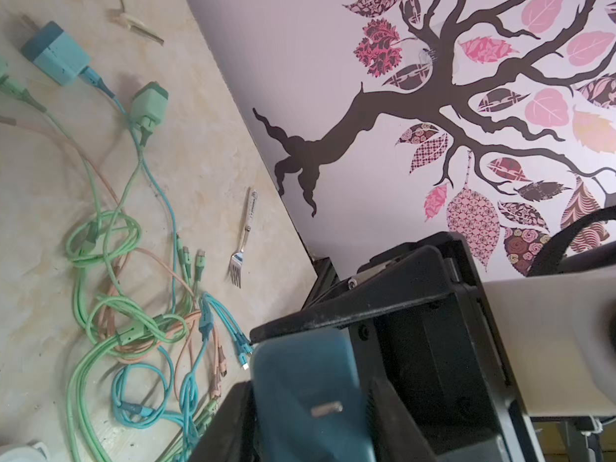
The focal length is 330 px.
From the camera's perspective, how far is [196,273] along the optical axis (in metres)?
0.44

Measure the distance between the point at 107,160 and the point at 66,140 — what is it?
0.160 ft

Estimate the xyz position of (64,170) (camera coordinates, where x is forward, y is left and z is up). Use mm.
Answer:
(331, 245, 57)

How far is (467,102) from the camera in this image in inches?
22.27

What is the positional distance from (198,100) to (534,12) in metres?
0.54

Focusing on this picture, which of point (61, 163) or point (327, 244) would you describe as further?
point (327, 244)

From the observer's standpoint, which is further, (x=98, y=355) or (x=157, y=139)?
(x=157, y=139)

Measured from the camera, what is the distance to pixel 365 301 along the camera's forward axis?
4.89 inches

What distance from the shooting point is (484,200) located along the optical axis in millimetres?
623

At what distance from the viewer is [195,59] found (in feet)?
1.81

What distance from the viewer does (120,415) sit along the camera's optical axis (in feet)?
1.04

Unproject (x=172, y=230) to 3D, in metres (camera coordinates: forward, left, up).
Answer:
(0.427, 0.174, 0.002)

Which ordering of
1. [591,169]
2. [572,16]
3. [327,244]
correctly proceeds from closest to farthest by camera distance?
[572,16]
[591,169]
[327,244]

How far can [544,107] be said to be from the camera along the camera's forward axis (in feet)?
1.75

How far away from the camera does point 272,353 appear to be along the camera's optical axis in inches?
3.33

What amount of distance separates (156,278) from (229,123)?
0.31 metres

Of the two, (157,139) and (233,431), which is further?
(157,139)

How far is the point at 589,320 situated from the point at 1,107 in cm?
43.0

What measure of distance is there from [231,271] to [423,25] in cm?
49.0

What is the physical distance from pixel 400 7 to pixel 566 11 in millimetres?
242

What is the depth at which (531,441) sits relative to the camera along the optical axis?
0.437 feet

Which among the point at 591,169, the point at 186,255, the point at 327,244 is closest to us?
the point at 186,255

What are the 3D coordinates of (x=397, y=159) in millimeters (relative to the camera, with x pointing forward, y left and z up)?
(643, -176, 133)
